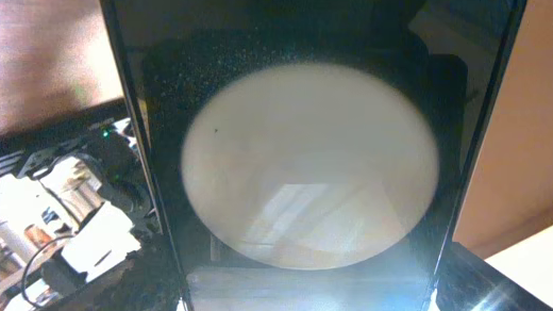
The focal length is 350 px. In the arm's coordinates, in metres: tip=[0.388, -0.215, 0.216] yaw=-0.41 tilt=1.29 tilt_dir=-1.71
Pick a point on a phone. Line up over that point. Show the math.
Phone: at (312, 55)
Spot straight below the gripper: (310, 258)
Gap right in the image ≈ 0.035 m
Gap up in the image ≈ 0.026 m
Image right, in the arm's axes = (cos(yaw), sin(yaw)) = (cos(-0.41), sin(-0.41)) = (0.917, -0.399)
Image up, in the arm's axes = (-sin(yaw), cos(yaw)) = (0.399, 0.917)
Move = gap right × image right + gap up × image up = 0.035 × (0.917, -0.399) + 0.026 × (0.399, 0.917) = (0.042, 0.010) m
New position = tip + move = (0.388, -0.215) + (0.042, 0.010) = (0.430, -0.205) m
Length of the move = √(0.042² + 0.010²) = 0.043 m
Lined up before moving (within 0.02 m)? 0.043 ≥ 0.02, so no
